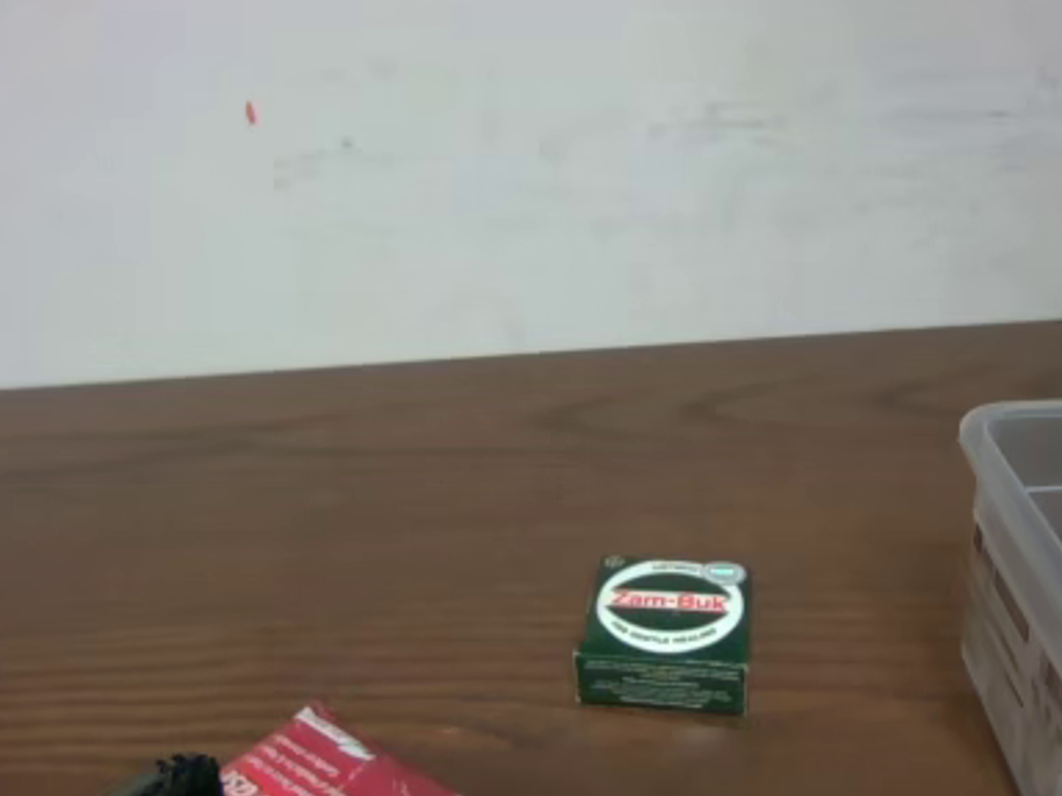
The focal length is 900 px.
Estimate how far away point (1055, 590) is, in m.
0.23
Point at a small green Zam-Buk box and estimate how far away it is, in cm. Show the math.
Position in the image: (662, 656)
Endpoints: (586, 628), (749, 639)
Span in the image = sqrt((749 - 586)^2 + (639 - 628)^2) = 163 px
Real span: about 5.9 cm
Distance from the camera = focal length * real span / span in the image = 900 * 5.9 / 163 = 32.6 cm
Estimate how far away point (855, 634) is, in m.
0.36
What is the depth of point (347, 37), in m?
0.51
